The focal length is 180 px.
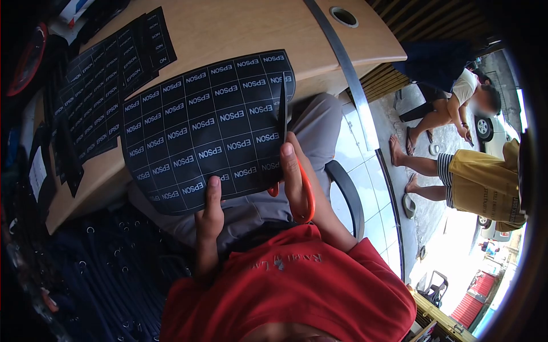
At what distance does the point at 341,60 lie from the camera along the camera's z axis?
0.23 meters

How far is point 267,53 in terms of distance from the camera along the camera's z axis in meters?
0.22

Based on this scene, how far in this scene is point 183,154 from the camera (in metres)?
0.22

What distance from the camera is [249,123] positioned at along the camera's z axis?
225 mm

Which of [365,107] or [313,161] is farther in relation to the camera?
[313,161]

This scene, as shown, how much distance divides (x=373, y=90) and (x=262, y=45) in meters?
0.85

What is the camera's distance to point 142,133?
0.715 feet

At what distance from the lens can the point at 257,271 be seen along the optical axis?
0.852 feet

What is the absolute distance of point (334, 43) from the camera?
0.23 meters

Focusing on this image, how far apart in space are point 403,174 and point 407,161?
6.60 inches

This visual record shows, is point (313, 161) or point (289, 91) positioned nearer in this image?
point (289, 91)

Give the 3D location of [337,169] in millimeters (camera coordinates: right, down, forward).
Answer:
(205, -9, 460)

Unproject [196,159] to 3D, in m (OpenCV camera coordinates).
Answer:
(-0.090, -0.017, 0.221)

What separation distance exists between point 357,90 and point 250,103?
181 millimetres

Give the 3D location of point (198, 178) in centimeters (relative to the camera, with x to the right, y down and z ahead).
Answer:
(-9.0, 0.9, 23.0)

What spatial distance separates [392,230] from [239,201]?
4.322 feet

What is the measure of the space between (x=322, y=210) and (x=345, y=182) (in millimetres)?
246

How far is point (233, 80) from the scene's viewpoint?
0.22 m

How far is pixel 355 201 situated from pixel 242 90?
0.39 metres

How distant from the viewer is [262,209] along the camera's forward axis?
40.4 centimetres
